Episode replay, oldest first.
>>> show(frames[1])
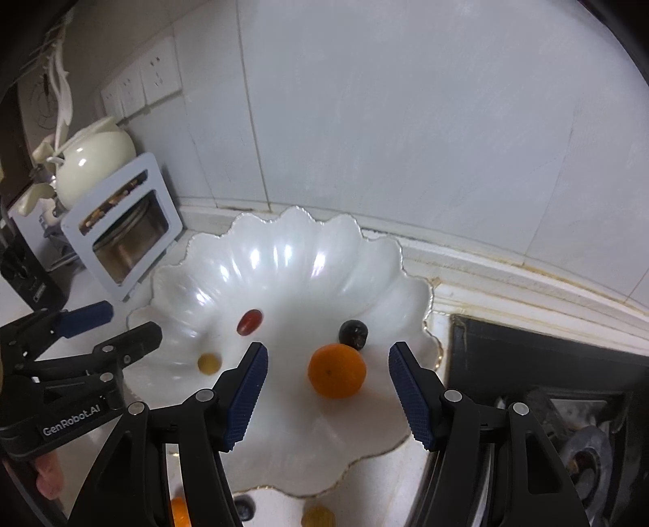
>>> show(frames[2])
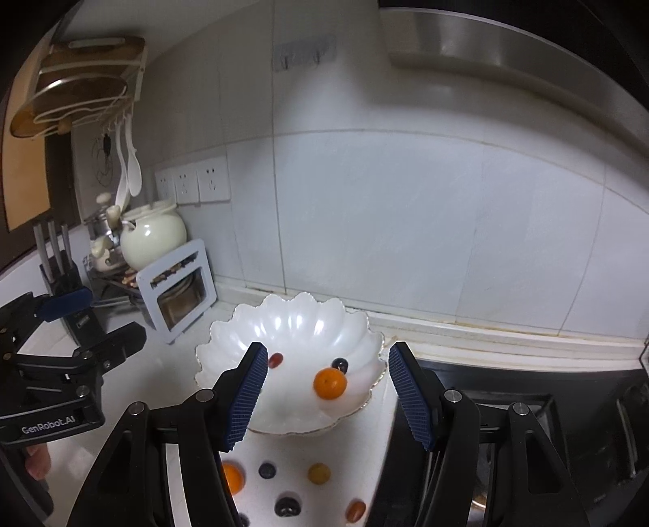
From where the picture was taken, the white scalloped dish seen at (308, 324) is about 458 mm away.
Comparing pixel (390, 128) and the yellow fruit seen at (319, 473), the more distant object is pixel (390, 128).
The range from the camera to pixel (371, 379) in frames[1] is 202 mm.
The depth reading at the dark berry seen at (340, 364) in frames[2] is 369 mm.
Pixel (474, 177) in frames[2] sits 298 mm from the camera.
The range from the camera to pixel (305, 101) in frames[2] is 324 mm.
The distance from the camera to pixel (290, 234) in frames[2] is 449 mm.
